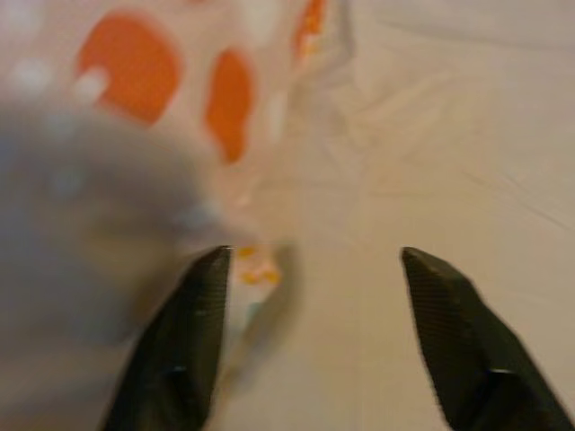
The camera depth at the surface at [220, 74] is 98 millimeters.
Measured in 3D, the distance from the surface at [220, 74] to the surface at [22, 68] is 45 millimeters.
Looking through the camera, the surface at [123, 90] is about 80 millimeters away.
Relative to the camera, the surface at [364, 365] sits at a depth of 140 millimeters.
Checking the surface at [334, 281] against the surface at [114, 33], the one with less depth is the surface at [114, 33].
